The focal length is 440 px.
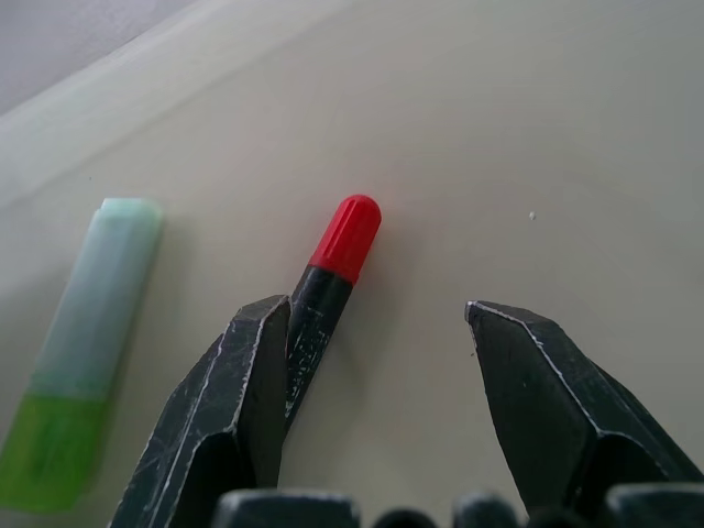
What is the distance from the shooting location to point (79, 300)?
137mm

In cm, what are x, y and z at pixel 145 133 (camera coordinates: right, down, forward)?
(-7.7, -5.0, 16.5)

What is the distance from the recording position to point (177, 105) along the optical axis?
0.554 ft

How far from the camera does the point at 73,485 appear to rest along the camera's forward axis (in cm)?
12.2

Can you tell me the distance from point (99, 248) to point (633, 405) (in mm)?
149

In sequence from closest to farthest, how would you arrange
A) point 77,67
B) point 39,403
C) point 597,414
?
point 597,414, point 39,403, point 77,67

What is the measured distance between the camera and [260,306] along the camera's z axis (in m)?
0.09

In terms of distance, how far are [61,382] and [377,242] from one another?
0.11m

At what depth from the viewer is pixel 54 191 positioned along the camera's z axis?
0.521 ft

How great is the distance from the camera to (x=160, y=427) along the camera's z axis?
0.197 ft

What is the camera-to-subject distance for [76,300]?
0.449 feet

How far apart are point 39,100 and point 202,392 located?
0.18m

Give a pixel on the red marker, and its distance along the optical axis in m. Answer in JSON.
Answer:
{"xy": [327, 297], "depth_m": 0.132}

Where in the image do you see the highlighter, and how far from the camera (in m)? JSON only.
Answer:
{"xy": [81, 347], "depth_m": 0.133}

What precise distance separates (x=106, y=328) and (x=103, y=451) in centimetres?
3.6

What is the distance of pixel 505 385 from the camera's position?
0.270 feet

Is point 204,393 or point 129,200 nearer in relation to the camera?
point 204,393

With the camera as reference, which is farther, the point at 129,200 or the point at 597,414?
the point at 129,200

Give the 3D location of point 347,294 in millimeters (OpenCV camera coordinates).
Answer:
(0, 9, 136)
